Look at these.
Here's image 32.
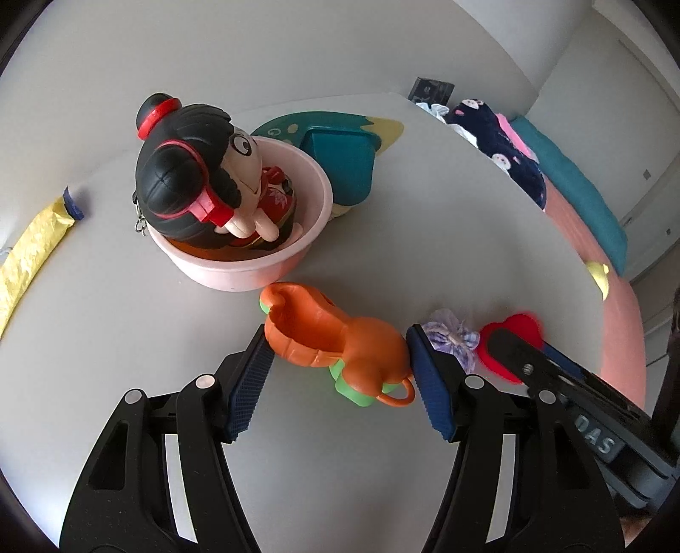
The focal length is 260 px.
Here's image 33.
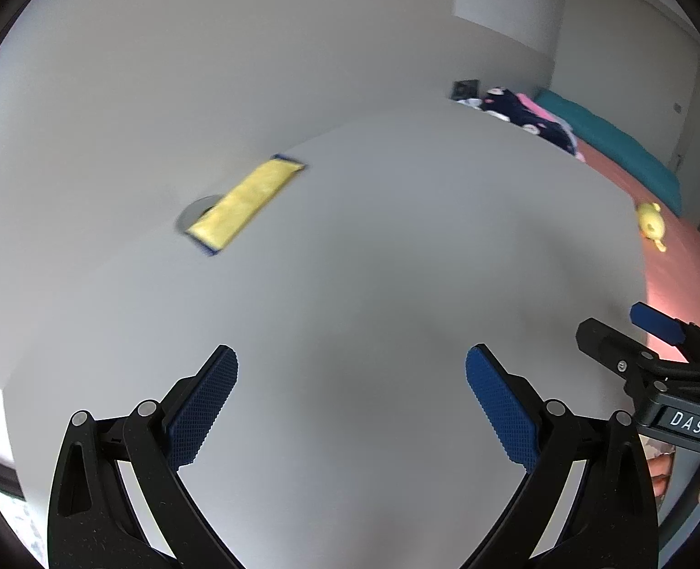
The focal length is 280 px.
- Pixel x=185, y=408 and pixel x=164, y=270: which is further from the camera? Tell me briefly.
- Pixel x=164, y=270.
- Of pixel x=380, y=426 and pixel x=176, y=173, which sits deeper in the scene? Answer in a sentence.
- The more distant is pixel x=176, y=173.
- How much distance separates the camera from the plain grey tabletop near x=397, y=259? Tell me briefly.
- Maybe 9 inches.
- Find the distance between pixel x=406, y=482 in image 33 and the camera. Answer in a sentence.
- Pixel x=406, y=482 in image 33 sits about 5 inches away.
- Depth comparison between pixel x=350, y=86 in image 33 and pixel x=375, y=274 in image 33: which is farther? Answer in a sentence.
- I'd go with pixel x=350, y=86 in image 33.
